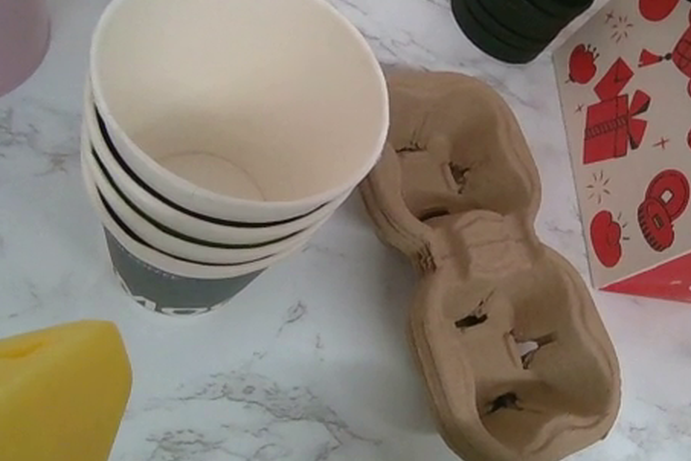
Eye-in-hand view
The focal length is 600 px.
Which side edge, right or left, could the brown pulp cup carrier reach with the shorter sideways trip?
right
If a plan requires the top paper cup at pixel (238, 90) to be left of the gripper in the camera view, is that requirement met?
yes
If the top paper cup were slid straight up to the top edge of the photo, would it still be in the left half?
yes
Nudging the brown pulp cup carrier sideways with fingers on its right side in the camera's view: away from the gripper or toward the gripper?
toward the gripper
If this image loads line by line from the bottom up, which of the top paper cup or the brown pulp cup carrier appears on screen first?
the brown pulp cup carrier
